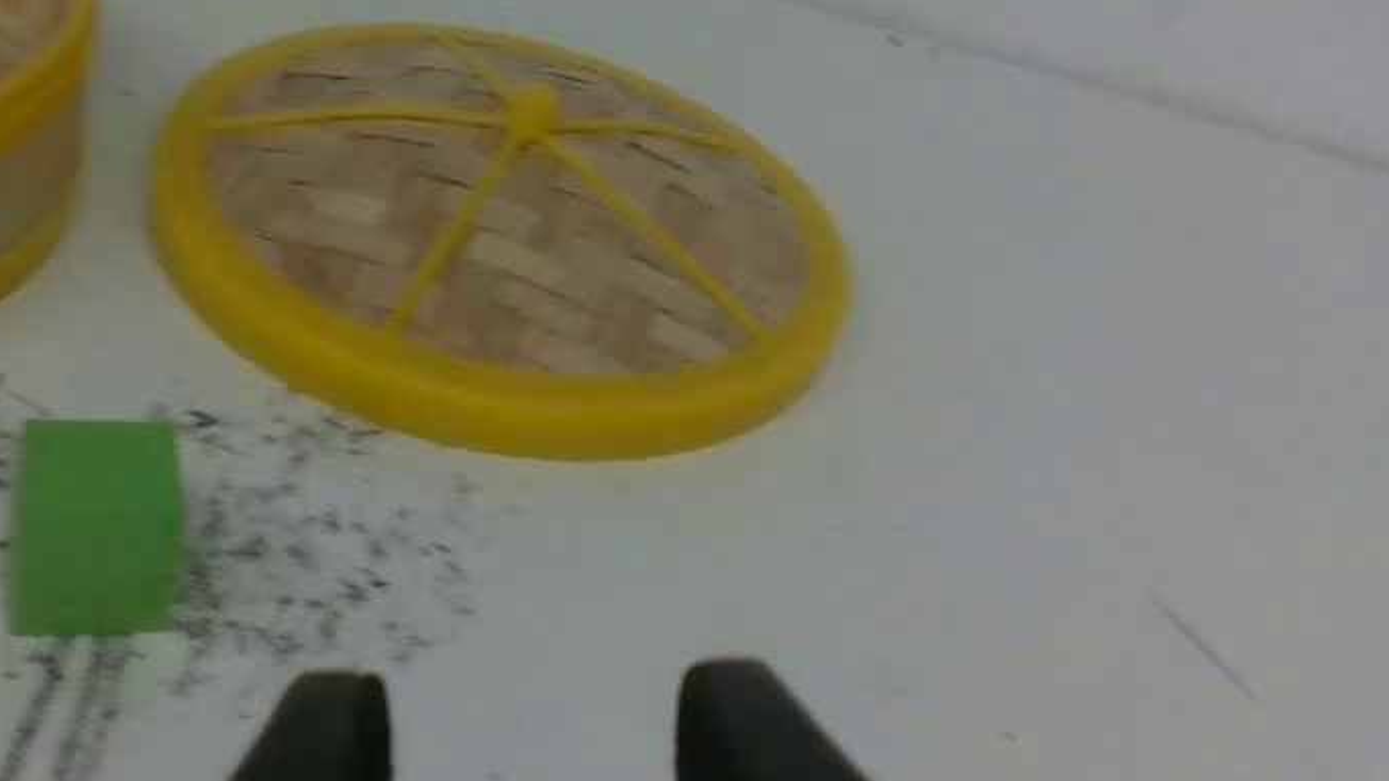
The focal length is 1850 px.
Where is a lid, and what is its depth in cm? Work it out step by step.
Location: (476, 233)
Opposite edges: (157, 148), (833, 338)
Size in the image = sqrt((833 - 157)^2 + (338 - 148)^2) = 702 px
Actual size: about 20.7 cm
Distance = focal length * actual size / size in the image = 1850 * 20.7 / 702 = 54.6 cm
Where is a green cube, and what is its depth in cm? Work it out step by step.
Location: (96, 512)
Opposite edges: (95, 421), (95, 633)
Size in the image = 633 - 421 = 212 px
Actual size: about 4.7 cm
Distance = focal length * actual size / size in the image = 1850 * 4.7 / 212 = 41.0 cm
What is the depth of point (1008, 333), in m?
0.600
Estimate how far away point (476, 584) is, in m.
0.449
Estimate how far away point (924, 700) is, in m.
0.447
